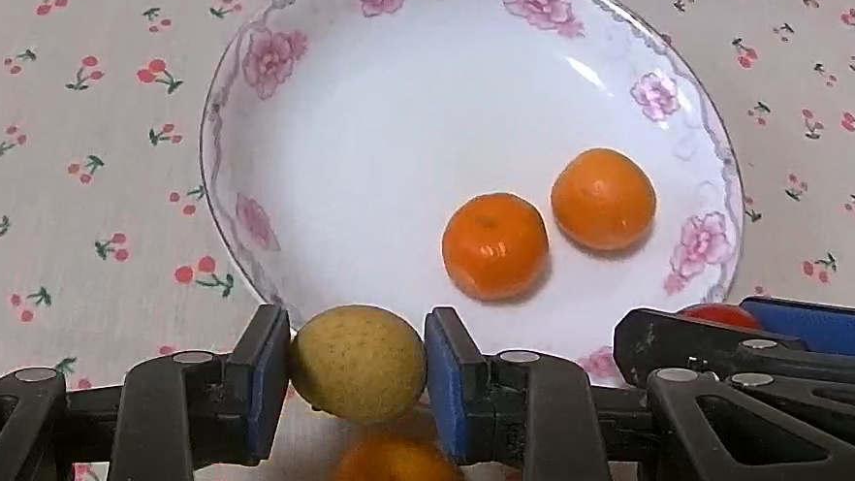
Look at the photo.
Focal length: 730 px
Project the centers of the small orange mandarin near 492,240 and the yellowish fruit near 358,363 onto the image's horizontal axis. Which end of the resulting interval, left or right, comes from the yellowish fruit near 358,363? left
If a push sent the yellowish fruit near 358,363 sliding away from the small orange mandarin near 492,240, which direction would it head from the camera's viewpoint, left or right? left
